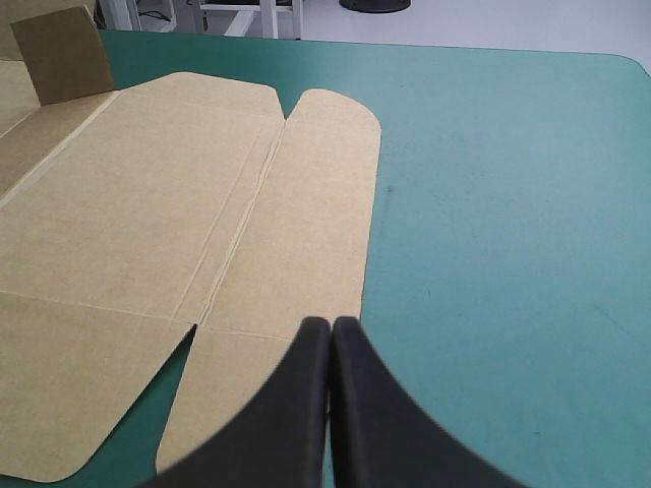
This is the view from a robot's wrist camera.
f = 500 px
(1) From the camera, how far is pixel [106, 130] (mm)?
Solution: 512 millimeters
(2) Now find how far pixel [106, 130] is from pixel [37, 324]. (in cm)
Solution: 25.1 centimeters
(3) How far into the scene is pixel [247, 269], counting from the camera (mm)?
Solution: 361 millimeters
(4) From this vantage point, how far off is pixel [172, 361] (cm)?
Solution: 30.2 centimeters
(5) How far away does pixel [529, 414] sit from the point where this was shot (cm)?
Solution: 28.0 centimeters
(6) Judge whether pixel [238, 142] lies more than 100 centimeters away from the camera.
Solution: No
